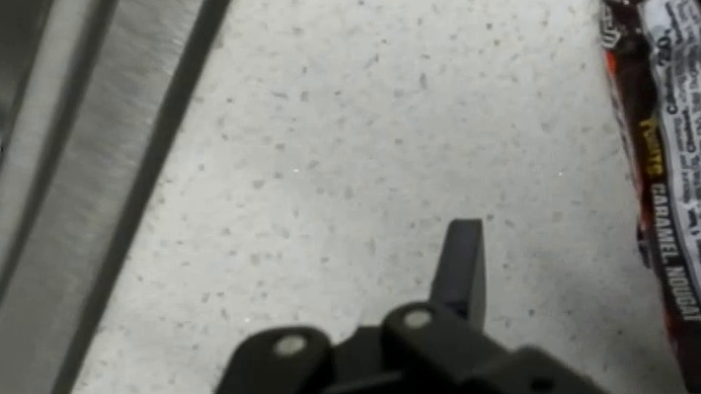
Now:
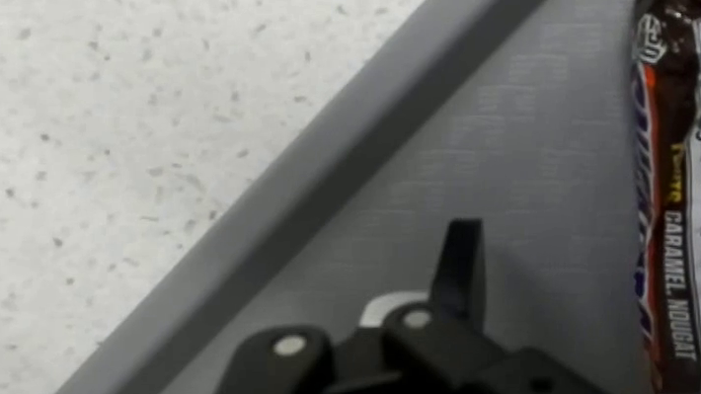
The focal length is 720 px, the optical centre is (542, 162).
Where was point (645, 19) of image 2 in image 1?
moved
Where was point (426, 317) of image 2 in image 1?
on the gripper
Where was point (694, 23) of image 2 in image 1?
moved
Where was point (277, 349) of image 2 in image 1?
on the gripper
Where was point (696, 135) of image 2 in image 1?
moved
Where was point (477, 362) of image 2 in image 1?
on the gripper
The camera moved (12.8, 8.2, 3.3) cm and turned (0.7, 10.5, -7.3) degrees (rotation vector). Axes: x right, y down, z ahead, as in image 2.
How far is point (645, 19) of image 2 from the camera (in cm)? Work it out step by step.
Match in image 1: it moved, so can't triangulate
Depth ≈ 16.6 cm
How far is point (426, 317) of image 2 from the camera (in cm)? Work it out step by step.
Match in image 1: it moves with the camera, so can't triangulate
Depth ≈ 11.3 cm
